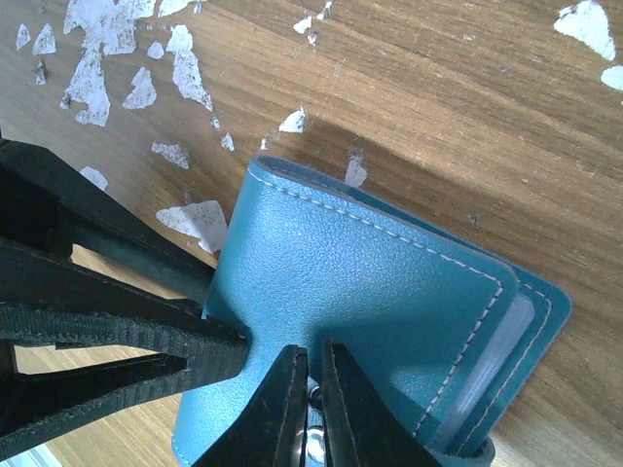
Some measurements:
The spot at (141, 77) is at a depth of 136 mm.
From the lens, the spot at (422, 183) is about 96 mm away.
The 3D distance between the spot at (141, 77) and the spot at (592, 223) comes to 144 mm.
